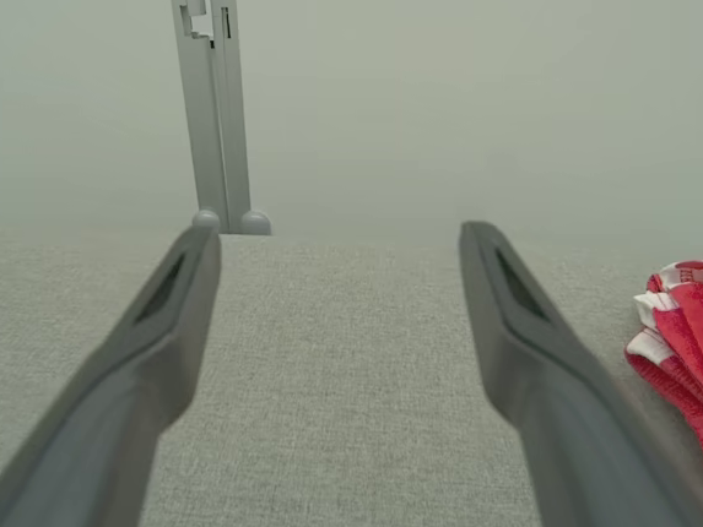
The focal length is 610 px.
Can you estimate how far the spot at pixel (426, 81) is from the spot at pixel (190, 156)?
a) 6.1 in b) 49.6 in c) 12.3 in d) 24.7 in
c) 12.3 in
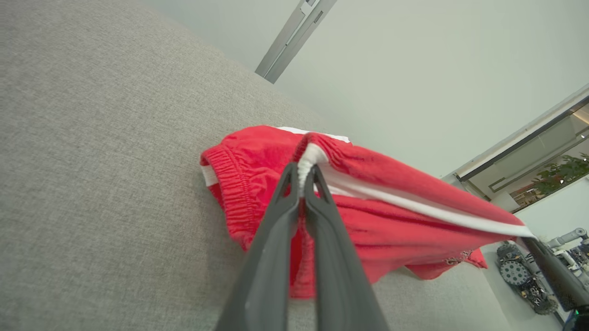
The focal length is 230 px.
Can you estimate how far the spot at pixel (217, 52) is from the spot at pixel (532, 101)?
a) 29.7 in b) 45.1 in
b) 45.1 in
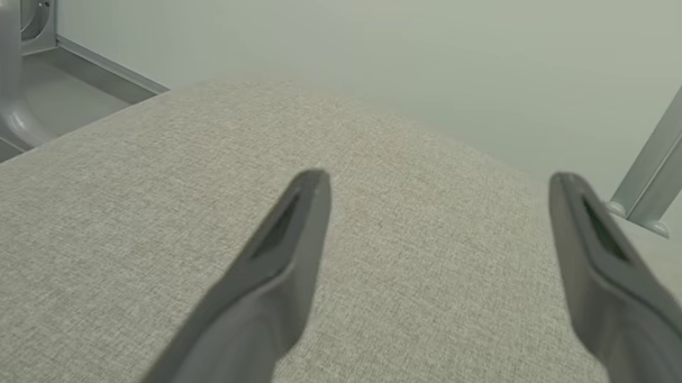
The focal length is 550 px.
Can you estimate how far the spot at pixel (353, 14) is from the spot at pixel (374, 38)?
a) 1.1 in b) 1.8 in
b) 1.8 in
